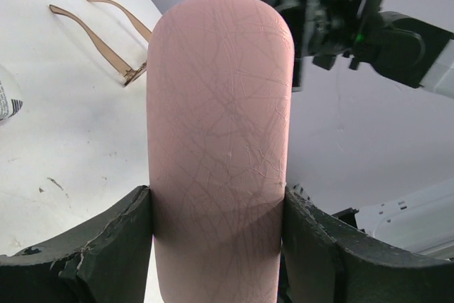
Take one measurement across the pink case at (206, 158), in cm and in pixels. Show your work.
True size ~ 5.5 cm
Edges: (149, 157), (286, 160)
Size in pixels = sqrt((286 - 149)**2 + (160 - 157)**2) = 137 px
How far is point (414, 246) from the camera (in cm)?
41.3
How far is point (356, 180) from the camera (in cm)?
74.9
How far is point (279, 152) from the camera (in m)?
0.119
